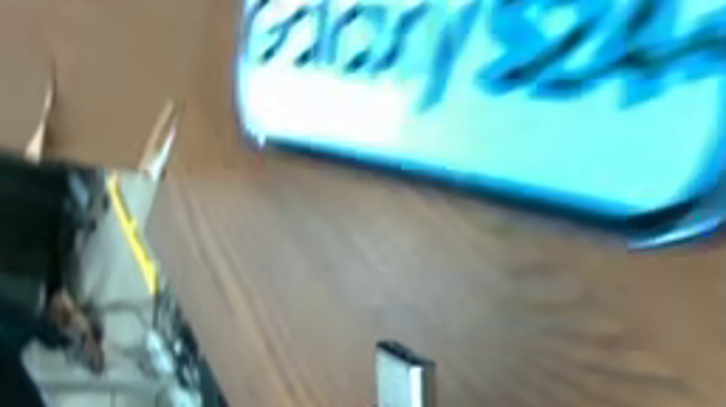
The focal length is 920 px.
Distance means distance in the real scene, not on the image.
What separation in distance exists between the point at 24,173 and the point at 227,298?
2.602 m

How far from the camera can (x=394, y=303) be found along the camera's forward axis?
52.6cm

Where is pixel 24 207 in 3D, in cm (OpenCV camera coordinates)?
(-108.3, 2.3, 306.4)

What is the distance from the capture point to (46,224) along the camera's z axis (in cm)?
311.6

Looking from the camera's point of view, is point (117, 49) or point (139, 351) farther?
point (139, 351)

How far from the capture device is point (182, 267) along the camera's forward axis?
2.588 ft

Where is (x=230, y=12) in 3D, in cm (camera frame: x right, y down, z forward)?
(-10.6, -15.4, 78.7)

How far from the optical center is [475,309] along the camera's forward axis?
1.523 ft

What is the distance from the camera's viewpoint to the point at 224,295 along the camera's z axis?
711mm

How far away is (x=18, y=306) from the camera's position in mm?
3012

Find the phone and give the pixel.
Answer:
[532,7]

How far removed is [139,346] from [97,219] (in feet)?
1.706

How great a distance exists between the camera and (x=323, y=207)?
2.002 ft

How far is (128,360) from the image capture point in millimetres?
2809

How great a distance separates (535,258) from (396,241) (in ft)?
0.385

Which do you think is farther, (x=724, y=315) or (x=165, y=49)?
(x=165, y=49)

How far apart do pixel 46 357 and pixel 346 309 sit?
267.5cm
